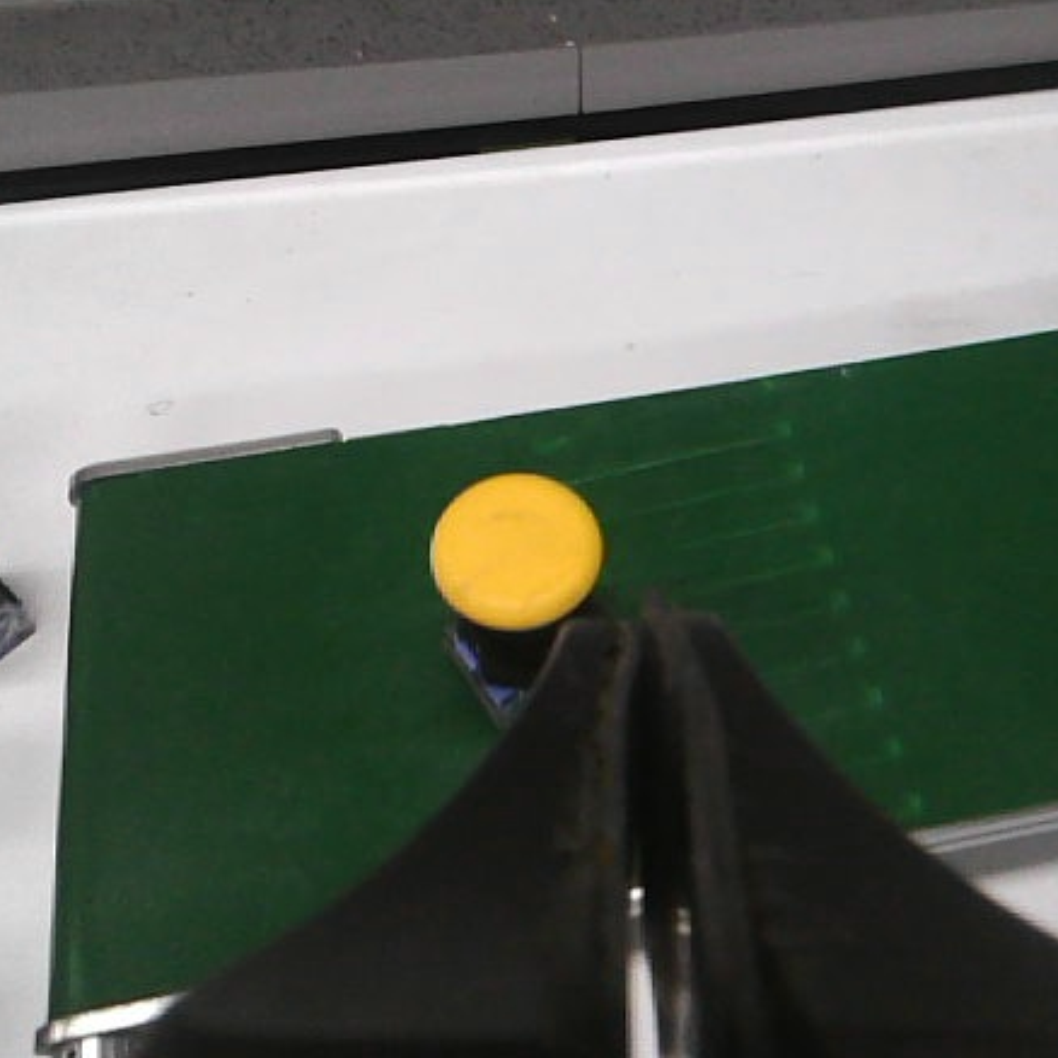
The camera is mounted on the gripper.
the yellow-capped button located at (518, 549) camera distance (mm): 279
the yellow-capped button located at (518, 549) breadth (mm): 40
